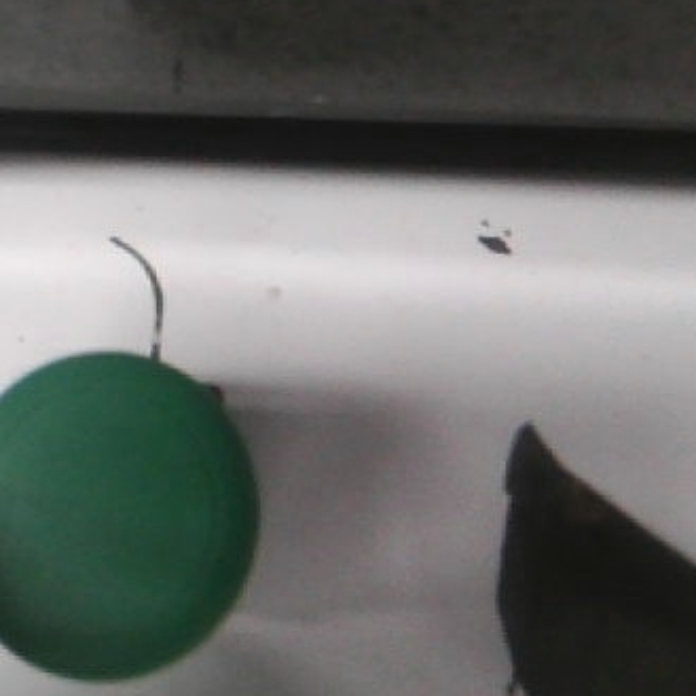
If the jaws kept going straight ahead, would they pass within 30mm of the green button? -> Yes
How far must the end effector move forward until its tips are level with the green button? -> About 12mm
